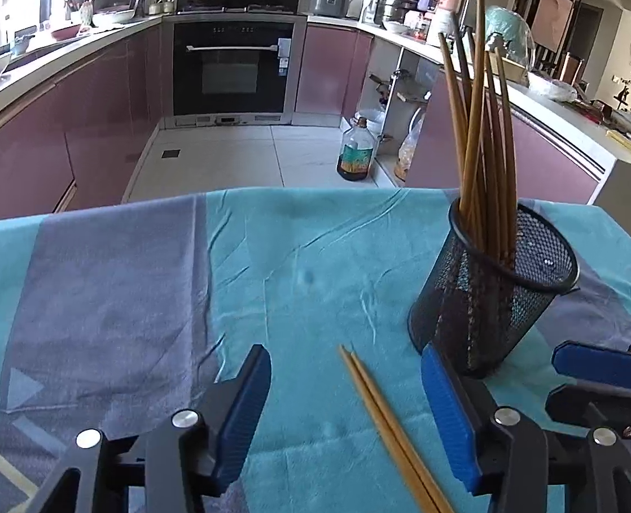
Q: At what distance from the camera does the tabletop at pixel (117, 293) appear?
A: About 0.22 metres.
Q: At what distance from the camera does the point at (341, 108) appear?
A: About 2.26 metres.
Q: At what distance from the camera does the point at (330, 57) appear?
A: About 1.98 metres.
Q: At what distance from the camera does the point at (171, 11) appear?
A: About 1.78 metres.
